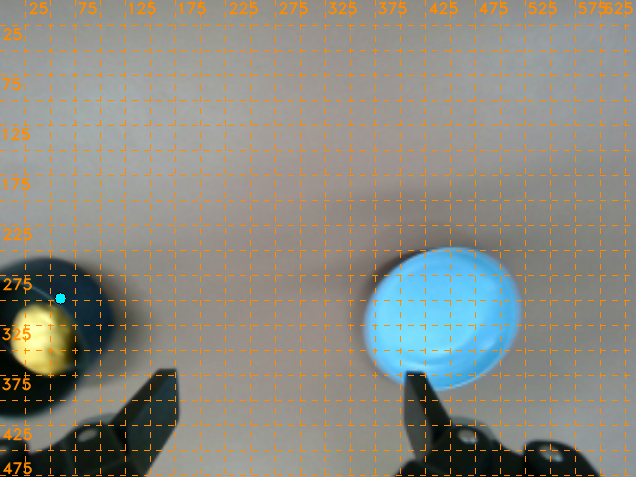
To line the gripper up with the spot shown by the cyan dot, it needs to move 26.4 cm to the left.
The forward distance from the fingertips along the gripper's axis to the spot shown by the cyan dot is 24.2 cm.
